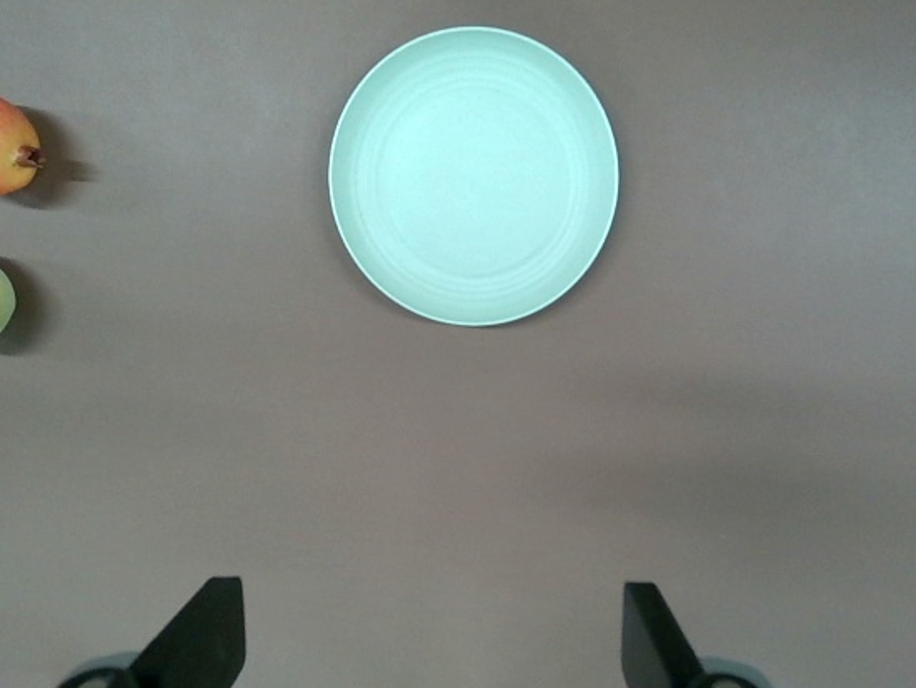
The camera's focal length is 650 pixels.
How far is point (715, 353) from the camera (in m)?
0.551
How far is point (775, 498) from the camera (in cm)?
57.8
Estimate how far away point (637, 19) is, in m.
0.497
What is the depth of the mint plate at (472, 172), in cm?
49.7
